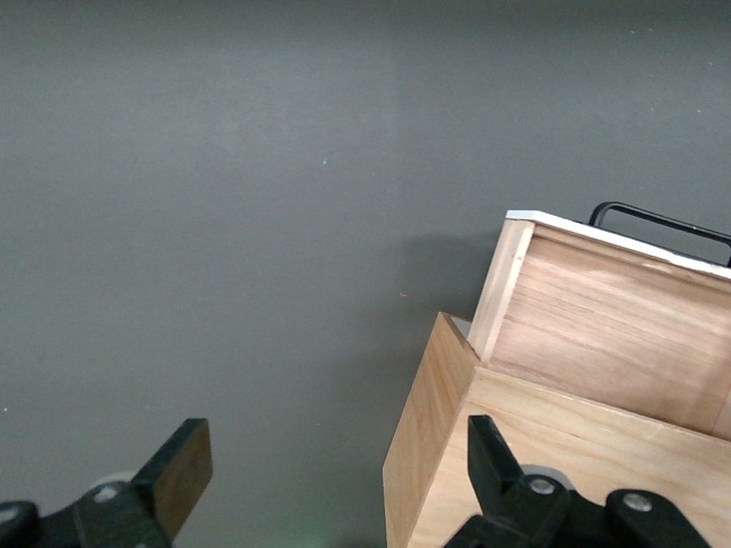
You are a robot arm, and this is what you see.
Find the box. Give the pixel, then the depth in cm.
548,456, 42.3 centimeters
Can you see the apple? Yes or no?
no
